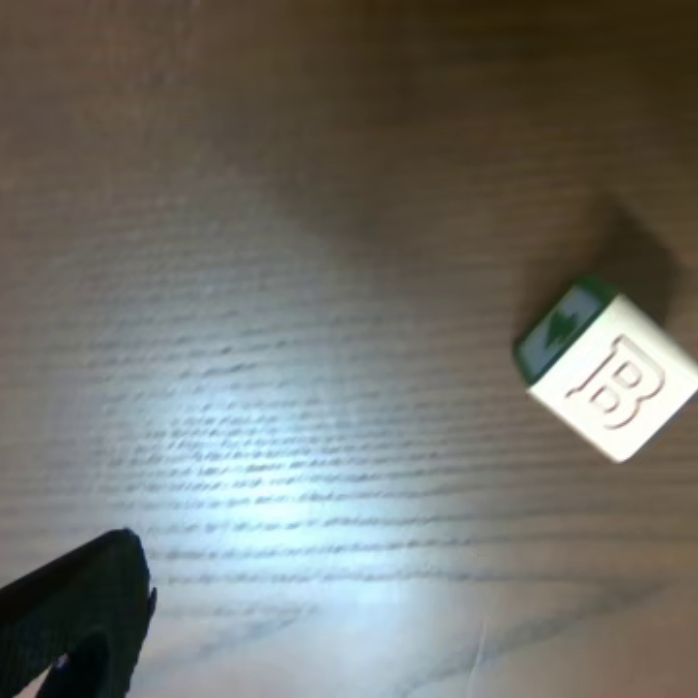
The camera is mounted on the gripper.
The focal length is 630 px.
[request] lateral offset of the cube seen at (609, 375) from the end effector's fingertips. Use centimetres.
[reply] Close to 3.8 cm right.
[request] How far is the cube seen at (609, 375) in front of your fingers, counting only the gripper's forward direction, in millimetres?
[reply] Estimated 55 mm.
